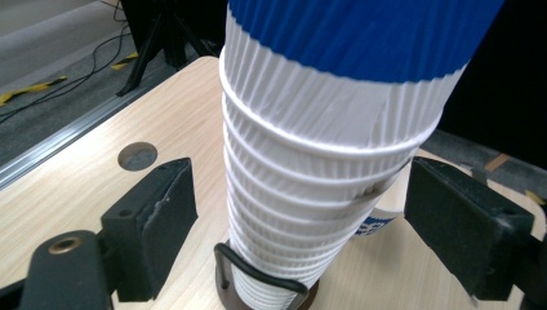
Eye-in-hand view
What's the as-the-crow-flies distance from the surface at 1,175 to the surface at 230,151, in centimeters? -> about 134.2 centimetres
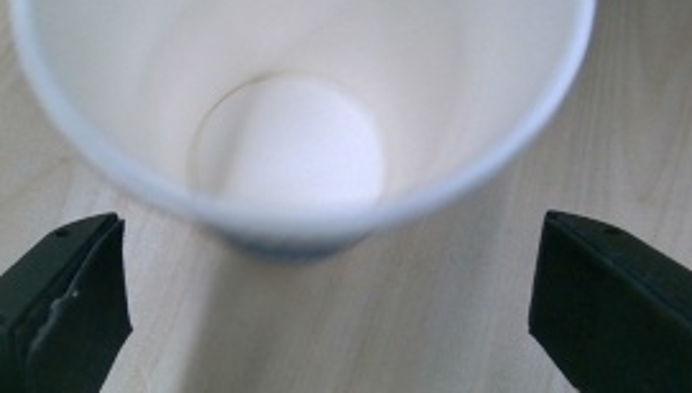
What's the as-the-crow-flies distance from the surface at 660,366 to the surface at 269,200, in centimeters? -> about 10.7 centimetres
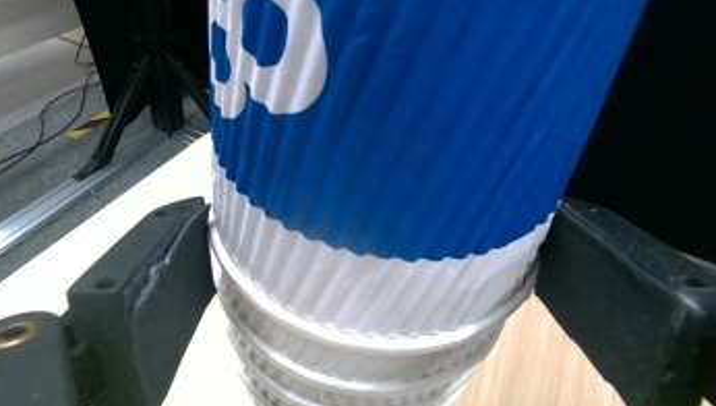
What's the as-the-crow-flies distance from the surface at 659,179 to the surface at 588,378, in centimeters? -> about 102.4 centimetres
